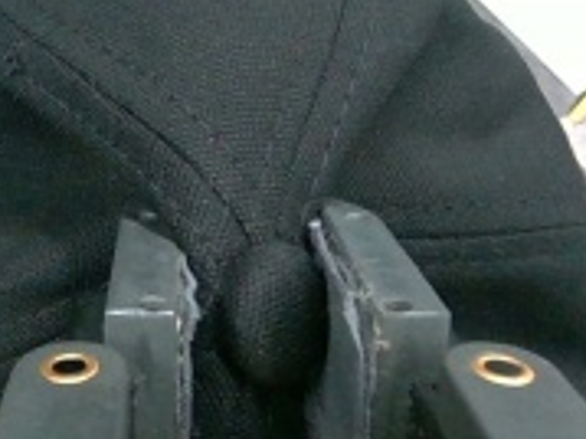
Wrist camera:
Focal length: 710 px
Need depth of the surface at (x=18, y=414) from the camera.
62 mm

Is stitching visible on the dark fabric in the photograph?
Yes

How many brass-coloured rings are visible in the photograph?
Two

How far away from the viewer does the surface at (x=499, y=411) sit?
68 mm

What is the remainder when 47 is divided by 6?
Five

Does the black cap at (x=214, y=93) lie farther from the camera than the surface at (x=567, y=437)? True or false?
True

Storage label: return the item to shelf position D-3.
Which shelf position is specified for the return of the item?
D-3

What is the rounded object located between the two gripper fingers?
A fabric-covered button

